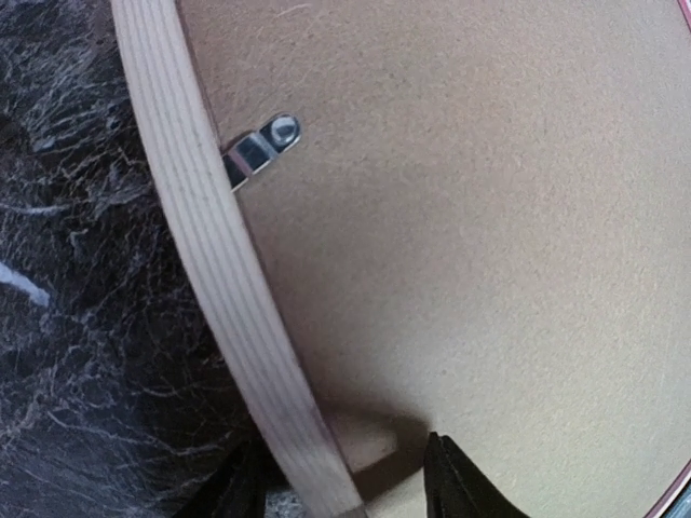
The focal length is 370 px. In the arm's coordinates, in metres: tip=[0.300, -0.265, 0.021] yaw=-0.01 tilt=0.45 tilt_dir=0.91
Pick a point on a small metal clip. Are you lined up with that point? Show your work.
Small metal clip: at (257, 148)
Going straight down, the gripper lands at: (345, 456)
Offset right in the image ≈ -0.020 m
Offset up in the image ≈ 0.082 m
Image right, in the arm's axes = (cos(yaw), sin(yaw)) = (cos(-0.01), sin(-0.01)) = (1.000, -0.010)
Image up, in the arm's axes = (-sin(yaw), cos(yaw)) = (0.010, 1.000)
Move = offset right * image right + offset up * image up = -0.020 * (1.000, -0.010) + 0.082 * (0.010, 1.000) = (-0.019, 0.082) m
New position = tip + move = (0.300, -0.265) + (-0.019, 0.082) = (0.281, -0.183) m
Length of the move = sqrt((-0.019)^2 + 0.082^2) = 0.084 m
Lined up (within 0.02 m)? 0.084 >= 0.02, so no
